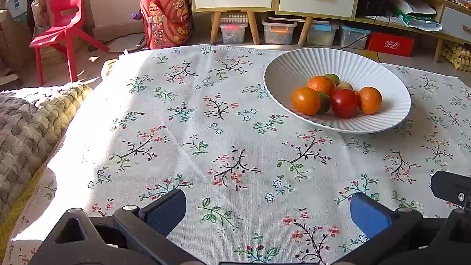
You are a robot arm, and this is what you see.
sensor-to-green lime @ (325,101) distance (cm): 31.0
sensor-to-red bucket @ (167,21) distance (cm): 109.0
sensor-to-orange tomato @ (306,101) distance (cm): 28.7
sensor-to-red tomato @ (344,99) distance (cm): 31.1
sensor-to-white ribbed plate @ (288,72) distance (cm): 37.4
